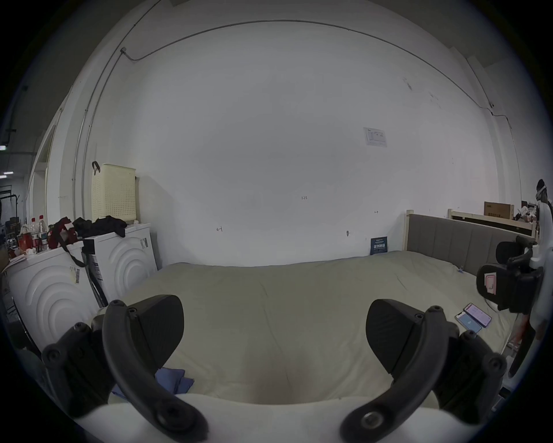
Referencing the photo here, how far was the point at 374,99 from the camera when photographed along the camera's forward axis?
3.440 ft

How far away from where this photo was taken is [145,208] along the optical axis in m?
1.159

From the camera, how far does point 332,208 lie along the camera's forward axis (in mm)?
1171

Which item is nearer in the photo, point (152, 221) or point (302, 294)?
point (302, 294)

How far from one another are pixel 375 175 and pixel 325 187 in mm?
464

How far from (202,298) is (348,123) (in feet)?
5.111

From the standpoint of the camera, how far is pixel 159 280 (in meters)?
0.801

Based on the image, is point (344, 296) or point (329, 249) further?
point (329, 249)

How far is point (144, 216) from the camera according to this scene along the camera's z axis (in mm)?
1166

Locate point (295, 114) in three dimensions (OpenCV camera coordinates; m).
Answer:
(0.147, -0.831, 1.086)

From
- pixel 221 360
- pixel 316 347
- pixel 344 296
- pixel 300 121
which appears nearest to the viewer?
pixel 221 360

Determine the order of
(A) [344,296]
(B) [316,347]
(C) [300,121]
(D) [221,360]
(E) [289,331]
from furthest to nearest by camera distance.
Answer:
1. (C) [300,121]
2. (A) [344,296]
3. (E) [289,331]
4. (B) [316,347]
5. (D) [221,360]

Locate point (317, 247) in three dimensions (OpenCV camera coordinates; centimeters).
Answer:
(30.6, 18.7, 119.9)

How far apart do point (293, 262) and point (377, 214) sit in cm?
78.4

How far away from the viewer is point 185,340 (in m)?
0.403

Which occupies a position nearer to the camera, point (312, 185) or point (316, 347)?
point (316, 347)

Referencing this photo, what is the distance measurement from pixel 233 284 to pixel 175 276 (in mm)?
415

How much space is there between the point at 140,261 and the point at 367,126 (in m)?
2.087

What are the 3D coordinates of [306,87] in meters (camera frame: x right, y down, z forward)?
(0.243, -1.123, 1.051)

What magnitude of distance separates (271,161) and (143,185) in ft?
3.828

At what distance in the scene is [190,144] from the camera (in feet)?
3.614

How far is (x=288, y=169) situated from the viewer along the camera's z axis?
1.138 meters

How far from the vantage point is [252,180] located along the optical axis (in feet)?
3.755
